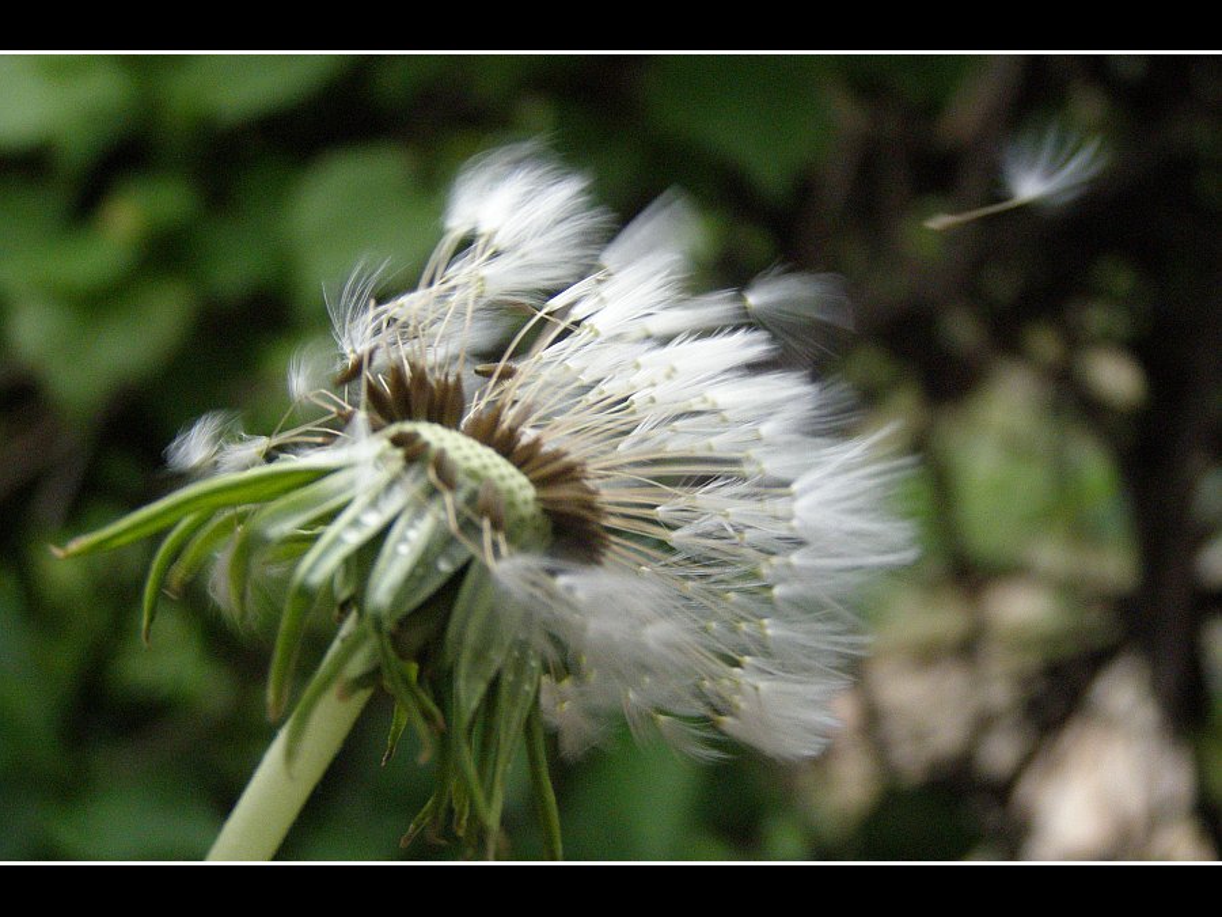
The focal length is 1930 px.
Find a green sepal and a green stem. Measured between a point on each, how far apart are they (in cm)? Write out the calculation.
Green sepal: at (200, 503), depth ≈ 9.7 cm
Green stem: at (300, 769), depth ≈ 9.7 cm
Difference across the image ≈ 1.4 cm
Depth difference = 9.7 - 9.7 = 0.0 cm
Distance = sqrt(difference across the image^2 + depth difference^2) = sqrt(1.4^2 + 0.0^2) = 1.4 cm
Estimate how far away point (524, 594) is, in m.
0.10
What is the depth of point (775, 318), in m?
0.12
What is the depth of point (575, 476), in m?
0.11
